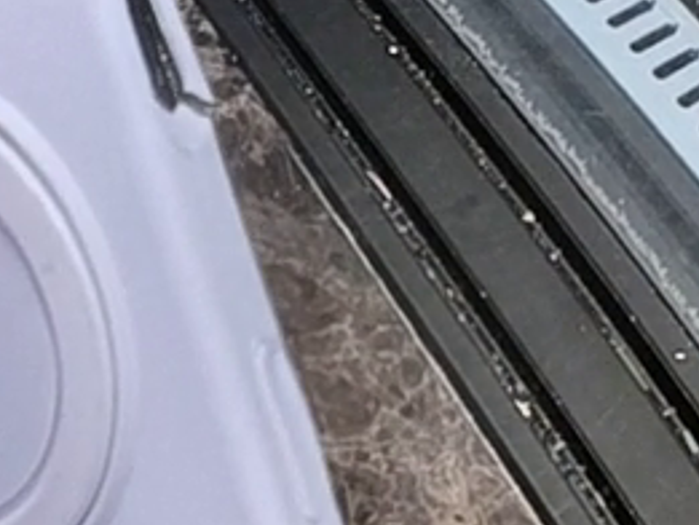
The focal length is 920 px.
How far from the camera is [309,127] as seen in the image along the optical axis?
26.0cm

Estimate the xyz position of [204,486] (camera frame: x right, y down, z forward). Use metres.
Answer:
(-0.013, 0.020, 0.078)

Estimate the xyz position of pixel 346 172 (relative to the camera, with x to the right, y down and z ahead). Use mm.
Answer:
(-1, -25, 253)

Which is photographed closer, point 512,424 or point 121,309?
point 121,309

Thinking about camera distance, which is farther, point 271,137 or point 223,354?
point 271,137

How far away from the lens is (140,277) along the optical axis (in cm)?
7.6

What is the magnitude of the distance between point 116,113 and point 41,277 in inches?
0.61

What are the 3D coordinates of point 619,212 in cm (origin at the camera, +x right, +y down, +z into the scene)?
(7.3, -1.3, 24.1)

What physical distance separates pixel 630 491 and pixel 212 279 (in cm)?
16.9

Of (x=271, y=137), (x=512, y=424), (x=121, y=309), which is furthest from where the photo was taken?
(x=271, y=137)

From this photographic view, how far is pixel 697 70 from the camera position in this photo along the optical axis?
0.258 m

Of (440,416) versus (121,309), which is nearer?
(121,309)

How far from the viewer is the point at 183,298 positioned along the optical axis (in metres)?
0.076

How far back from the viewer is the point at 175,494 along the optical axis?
0.079 metres

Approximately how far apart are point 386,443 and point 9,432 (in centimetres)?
15.0

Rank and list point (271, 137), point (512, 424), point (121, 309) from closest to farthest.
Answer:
1. point (121, 309)
2. point (512, 424)
3. point (271, 137)

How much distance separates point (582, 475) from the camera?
0.224 meters

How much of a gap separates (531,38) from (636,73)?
3.3cm

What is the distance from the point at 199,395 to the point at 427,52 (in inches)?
8.14

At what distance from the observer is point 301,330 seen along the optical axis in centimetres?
23.7

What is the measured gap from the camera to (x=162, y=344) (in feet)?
0.252

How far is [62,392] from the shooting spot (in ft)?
0.258

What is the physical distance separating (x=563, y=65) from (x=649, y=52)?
0.028 meters
